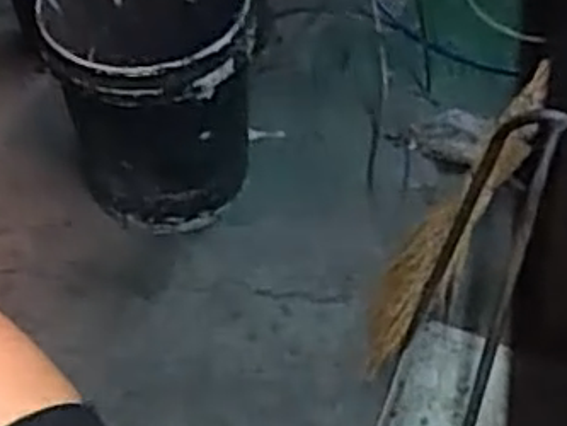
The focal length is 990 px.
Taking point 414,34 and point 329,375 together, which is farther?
point 414,34

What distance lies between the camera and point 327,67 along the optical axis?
1.935 metres

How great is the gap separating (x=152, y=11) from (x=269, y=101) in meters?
0.330

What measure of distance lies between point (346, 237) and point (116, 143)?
0.407 m

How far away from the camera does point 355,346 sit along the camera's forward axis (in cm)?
155.3

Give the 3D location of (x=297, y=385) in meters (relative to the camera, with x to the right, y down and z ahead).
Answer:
(0.020, 0.260, 1.474)

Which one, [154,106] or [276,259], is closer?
[154,106]

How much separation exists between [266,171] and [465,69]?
1.623ft

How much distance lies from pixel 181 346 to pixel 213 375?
6.9 centimetres

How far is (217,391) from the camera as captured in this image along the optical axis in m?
1.486

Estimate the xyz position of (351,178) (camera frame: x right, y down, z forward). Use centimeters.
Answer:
(11.9, -6.1, 173.6)

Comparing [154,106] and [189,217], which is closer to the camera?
[154,106]

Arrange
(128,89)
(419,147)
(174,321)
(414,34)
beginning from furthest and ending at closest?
(414,34)
(419,147)
(174,321)
(128,89)

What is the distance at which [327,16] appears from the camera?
1902mm

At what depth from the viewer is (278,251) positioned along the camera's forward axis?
5.351ft

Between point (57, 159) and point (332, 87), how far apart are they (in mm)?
541

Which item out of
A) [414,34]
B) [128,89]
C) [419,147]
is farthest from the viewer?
[414,34]

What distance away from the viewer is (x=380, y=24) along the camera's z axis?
1892 millimetres

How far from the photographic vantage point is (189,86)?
1.392 meters

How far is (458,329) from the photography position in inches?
60.03

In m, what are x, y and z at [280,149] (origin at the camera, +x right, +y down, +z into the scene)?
(-0.006, -0.113, 1.779)

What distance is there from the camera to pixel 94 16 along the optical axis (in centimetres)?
160.2

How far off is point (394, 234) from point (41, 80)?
0.726 metres
